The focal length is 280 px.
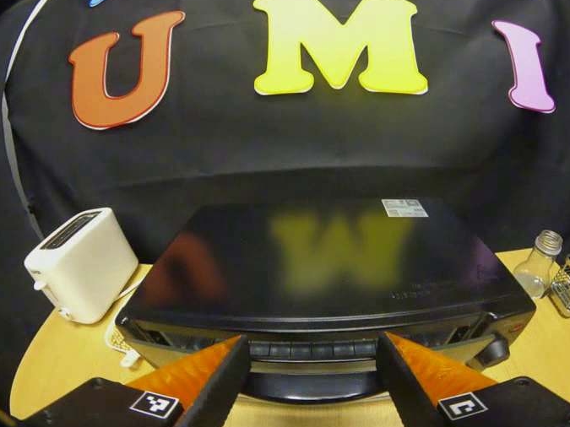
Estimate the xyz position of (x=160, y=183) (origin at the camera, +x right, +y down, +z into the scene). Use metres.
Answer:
(-0.256, -0.072, 0.507)

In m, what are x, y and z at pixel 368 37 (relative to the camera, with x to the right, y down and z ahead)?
(0.141, -0.381, 0.387)

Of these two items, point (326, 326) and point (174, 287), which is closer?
point (326, 326)

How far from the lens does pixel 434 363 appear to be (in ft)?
0.297

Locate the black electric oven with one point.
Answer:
[323, 274]

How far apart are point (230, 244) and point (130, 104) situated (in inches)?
17.37

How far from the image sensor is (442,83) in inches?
15.90

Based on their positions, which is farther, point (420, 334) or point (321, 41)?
point (321, 41)

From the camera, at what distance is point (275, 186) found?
0.503 m

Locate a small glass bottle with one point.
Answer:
[539,264]

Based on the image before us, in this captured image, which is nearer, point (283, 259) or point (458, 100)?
point (283, 259)

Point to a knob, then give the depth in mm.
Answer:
[494,352], 129 mm

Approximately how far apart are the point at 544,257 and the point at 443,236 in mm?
154

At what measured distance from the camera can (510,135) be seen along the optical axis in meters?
0.407

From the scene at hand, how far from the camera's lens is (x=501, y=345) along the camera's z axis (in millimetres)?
128

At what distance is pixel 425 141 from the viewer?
0.452m

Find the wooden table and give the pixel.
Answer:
(51, 350)

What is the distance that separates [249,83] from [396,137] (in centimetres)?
29.3

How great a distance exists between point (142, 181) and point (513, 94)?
81.9 cm

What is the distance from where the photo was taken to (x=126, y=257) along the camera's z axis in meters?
0.468

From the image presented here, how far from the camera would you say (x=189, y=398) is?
7.4 cm

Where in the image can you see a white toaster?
(82,274)
